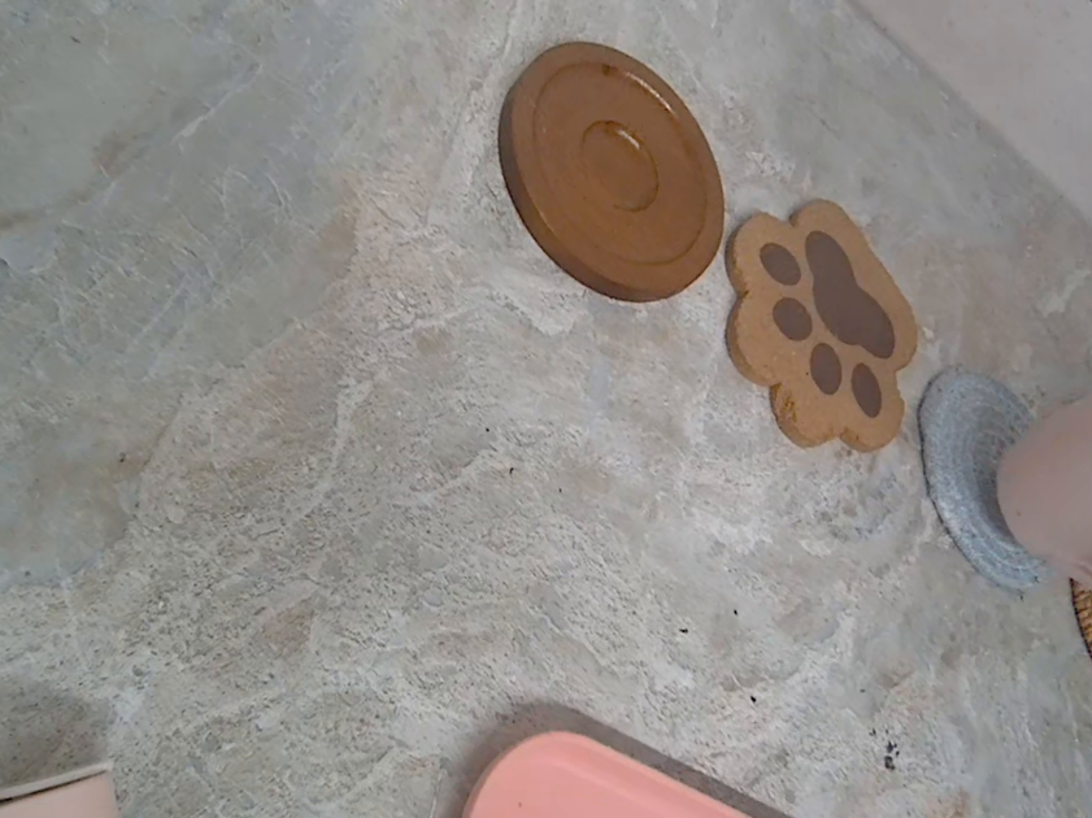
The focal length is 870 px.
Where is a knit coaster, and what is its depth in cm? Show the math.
Pixel: (967, 462)
Edge pixels: (968, 372), (994, 583)
Apparent size = sqrt((994 - 968)^2 + (583 - 372)^2) = 213 px
True size: about 10.3 cm
Distance = focal length * true size / apparent size = 870 * 10.3 / 213 = 42.1 cm
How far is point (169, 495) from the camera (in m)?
0.256
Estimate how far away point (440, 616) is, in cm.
28.5
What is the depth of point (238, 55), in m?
0.307
